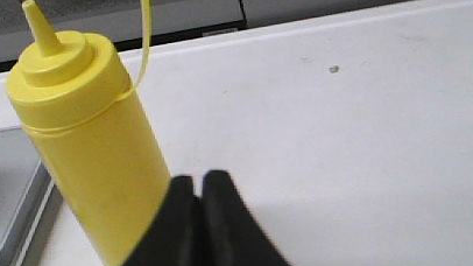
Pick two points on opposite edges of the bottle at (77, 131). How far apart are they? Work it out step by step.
Physical size: about 5.9 cm
Opposite edges: (40, 153), (137, 97)
Size in pixels = sqrt((137 - 40)^2 + (153 - 97)^2) = 112 px
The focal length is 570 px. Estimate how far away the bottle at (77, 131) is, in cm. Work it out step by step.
Depth = focal length * physical size / size in pixels = 570 * 5.9 / 112 = 30.0 cm
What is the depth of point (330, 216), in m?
0.385
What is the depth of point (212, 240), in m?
0.088
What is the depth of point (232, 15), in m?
0.608
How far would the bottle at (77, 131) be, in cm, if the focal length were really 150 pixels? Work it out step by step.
Depth = focal length * physical size / size in pixels = 150 * 5.9 / 112 = 7.9 cm
